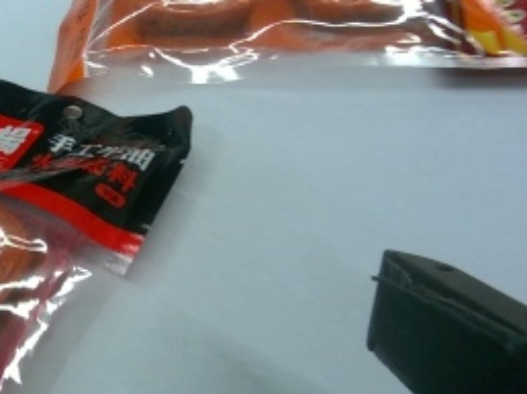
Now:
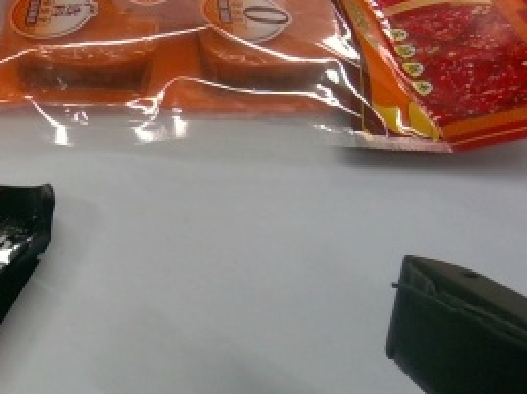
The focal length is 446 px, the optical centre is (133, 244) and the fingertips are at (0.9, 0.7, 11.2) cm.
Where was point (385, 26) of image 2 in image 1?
out of view
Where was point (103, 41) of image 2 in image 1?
out of view
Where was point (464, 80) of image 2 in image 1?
out of view
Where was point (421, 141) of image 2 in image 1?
[519, 59]
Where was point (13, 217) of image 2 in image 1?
[151, 136]
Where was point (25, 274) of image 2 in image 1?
[172, 175]
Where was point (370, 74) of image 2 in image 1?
[464, 7]
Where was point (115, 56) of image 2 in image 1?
[222, 5]
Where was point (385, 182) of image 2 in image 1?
[482, 100]
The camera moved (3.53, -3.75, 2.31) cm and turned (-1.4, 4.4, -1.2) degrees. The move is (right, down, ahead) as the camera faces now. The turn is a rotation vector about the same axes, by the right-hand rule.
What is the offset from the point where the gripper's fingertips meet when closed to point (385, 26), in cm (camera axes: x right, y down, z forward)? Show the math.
In image 1: out of view, so can't triangulate
Estimated depth ≈ 20.0 cm
Right of the camera ≈ 11.4 cm
Down from the camera ≈ -9.9 cm
Offset = (right, down, depth) − fingertips = (11.4, -9.9, 20.0) − (0.9, 0.7, 11.2) = (10.5, -10.6, 8.8) cm
Would closing now pinch that exact spot? no
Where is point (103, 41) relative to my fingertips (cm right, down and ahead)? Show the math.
In image 1: out of view, so can't triangulate
Estimated depth ≈ 18.1 cm
Right of the camera = (x − centre x) × depth / focal length = (103 − 133) × 18.1 / 446 = -1.2 cm
Down from the camera = (y − centre y) × depth / focal length = (41 − 244) × 18.1 / 446 = -8.2 cm
Offset = (right, down, depth) − fingertips = (-1.2, -8.2, 18.1) − (0.9, 0.7, 11.2) = (-2.1, -8.9, 6.9) cm
Would closing now pinch that exact spot? no
